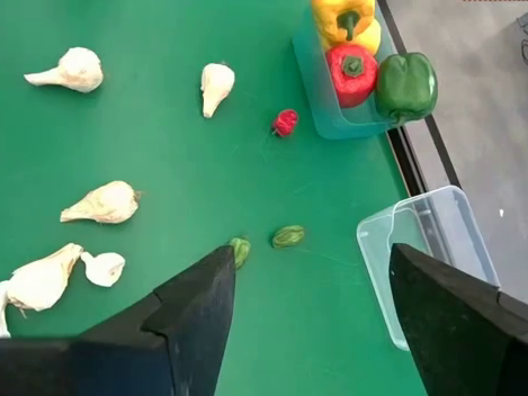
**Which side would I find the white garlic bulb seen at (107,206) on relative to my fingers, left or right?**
left

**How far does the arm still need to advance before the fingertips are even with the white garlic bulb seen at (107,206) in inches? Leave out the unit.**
8.8

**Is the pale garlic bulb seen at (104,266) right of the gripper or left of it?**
left

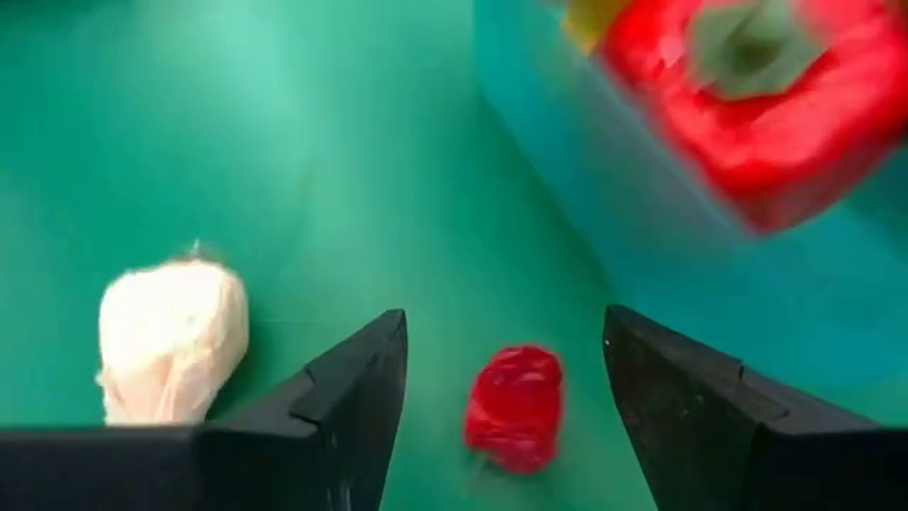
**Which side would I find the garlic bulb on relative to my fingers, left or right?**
left

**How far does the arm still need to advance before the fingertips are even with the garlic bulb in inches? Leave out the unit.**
0.7

